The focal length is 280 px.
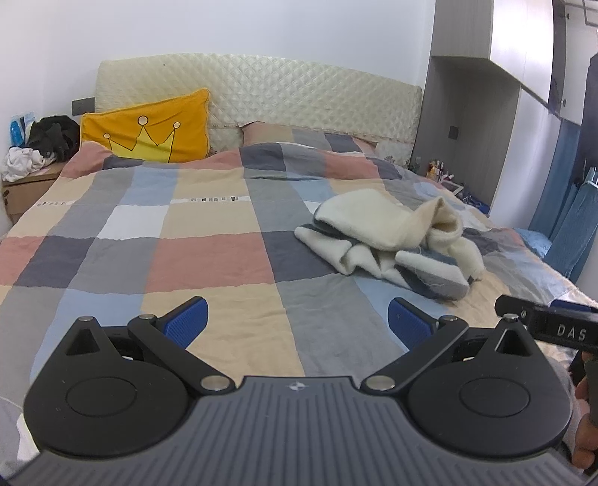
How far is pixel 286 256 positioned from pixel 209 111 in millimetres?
985

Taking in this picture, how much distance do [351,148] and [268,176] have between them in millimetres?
528

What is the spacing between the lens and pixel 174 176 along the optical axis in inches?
37.42

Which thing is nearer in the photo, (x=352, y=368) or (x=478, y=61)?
(x=352, y=368)

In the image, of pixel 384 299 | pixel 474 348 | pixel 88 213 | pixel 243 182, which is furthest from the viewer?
pixel 243 182

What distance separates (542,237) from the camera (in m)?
1.449

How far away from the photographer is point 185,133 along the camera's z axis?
1.130 metres

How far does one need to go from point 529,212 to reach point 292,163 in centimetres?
188.0

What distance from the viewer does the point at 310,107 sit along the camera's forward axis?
1.362 metres

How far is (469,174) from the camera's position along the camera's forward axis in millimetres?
1616

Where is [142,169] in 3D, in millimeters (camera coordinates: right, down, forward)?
(-597, -238, 928)

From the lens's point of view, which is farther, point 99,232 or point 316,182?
point 316,182

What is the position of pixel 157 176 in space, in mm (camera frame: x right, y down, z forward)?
(-521, -207, 922)

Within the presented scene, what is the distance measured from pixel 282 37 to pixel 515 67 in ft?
4.266

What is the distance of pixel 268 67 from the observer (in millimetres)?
1233

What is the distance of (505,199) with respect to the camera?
1.495 m

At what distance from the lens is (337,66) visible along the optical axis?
130.3cm

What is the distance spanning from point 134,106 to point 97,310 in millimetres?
1071

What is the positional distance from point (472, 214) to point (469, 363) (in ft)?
3.962

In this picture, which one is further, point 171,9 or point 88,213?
point 171,9

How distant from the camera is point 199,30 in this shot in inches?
44.09

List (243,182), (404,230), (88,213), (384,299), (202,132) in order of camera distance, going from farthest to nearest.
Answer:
(202,132) → (243,182) → (88,213) → (404,230) → (384,299)

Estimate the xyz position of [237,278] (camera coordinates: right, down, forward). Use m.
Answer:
(-0.125, 0.086, 0.534)
